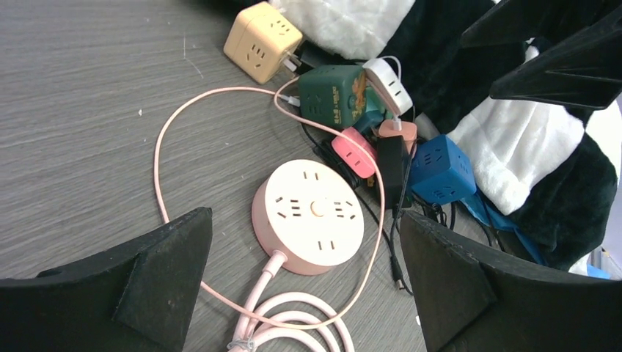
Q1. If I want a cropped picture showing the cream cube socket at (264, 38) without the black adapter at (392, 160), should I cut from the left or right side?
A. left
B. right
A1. B.

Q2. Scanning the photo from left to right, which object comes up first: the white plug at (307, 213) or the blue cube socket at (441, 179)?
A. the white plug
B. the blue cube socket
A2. A.

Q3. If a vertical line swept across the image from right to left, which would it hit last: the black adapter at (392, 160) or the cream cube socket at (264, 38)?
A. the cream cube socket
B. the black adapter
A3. A.

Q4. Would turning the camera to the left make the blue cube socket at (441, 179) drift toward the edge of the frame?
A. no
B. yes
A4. B.

